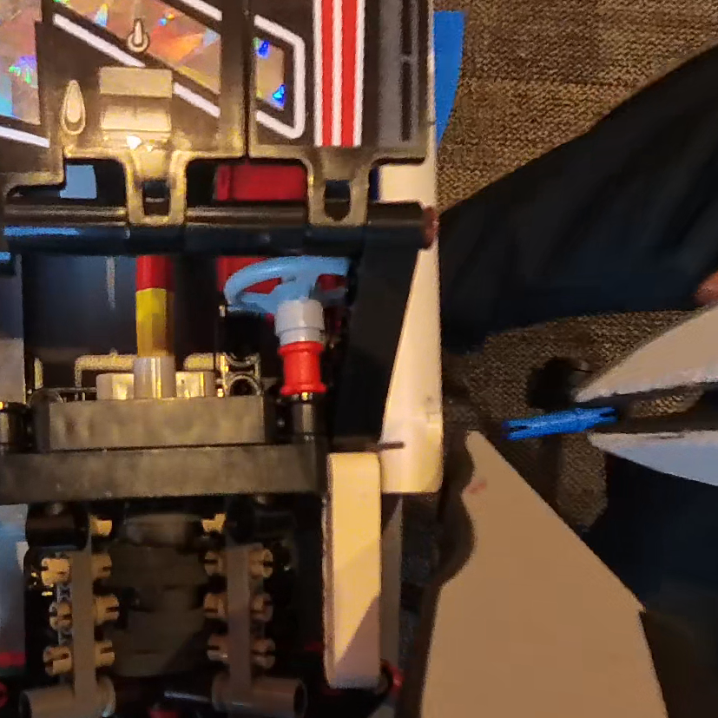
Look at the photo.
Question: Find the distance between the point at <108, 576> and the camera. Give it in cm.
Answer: I'd say 10.6cm.

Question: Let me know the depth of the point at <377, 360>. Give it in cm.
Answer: 11.1cm.

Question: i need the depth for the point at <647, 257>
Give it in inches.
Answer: Maybe 20.6in.

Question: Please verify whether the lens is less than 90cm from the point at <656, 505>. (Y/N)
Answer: Y.

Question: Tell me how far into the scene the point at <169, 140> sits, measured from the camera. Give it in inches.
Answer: Close to 3.7in.

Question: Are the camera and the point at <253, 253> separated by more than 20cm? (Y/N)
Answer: N.

